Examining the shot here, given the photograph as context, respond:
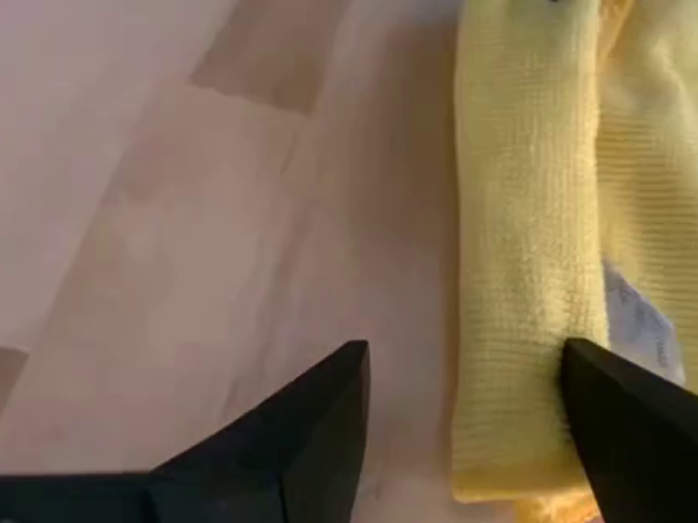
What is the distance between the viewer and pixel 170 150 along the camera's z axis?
13.1 centimetres

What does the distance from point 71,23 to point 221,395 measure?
101 mm

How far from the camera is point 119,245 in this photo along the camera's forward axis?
12.2cm

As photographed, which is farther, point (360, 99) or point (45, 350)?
point (360, 99)

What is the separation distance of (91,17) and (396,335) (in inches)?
4.36

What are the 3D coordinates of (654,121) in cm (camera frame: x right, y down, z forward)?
(8.1, -3.8, 13.5)

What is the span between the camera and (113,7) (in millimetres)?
146

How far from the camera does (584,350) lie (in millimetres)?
94

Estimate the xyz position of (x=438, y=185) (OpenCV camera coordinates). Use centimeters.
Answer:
(2.2, -1.9, 13.1)

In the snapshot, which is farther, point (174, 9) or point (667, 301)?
point (174, 9)

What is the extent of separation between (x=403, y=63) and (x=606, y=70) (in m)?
0.06

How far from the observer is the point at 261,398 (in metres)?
0.11

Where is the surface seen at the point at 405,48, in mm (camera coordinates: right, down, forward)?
(15, -57, 145)

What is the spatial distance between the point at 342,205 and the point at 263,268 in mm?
23

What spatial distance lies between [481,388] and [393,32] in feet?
0.32

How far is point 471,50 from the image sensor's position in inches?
5.12

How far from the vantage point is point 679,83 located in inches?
5.50

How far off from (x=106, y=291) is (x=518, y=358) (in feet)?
0.28

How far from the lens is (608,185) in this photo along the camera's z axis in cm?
13.2

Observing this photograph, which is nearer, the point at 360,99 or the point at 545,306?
the point at 545,306

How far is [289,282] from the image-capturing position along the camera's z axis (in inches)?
4.75
